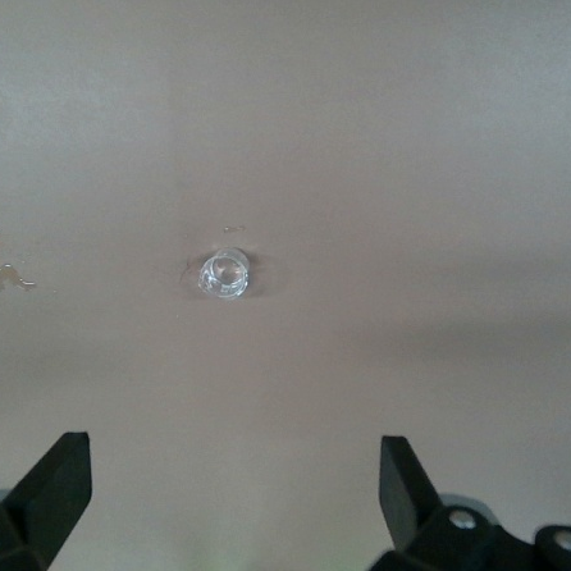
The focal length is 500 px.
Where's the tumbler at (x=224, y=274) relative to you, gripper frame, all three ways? Left by 0.040m / up by 0.003m / forward by 0.407m.
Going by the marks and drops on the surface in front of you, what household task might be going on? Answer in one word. Cleaning
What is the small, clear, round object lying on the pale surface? It looks like a small clear glass or plastic cup.
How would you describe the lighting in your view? The lighting is soft and rather dim, with faint shadows and a gentle sheen on the surface.
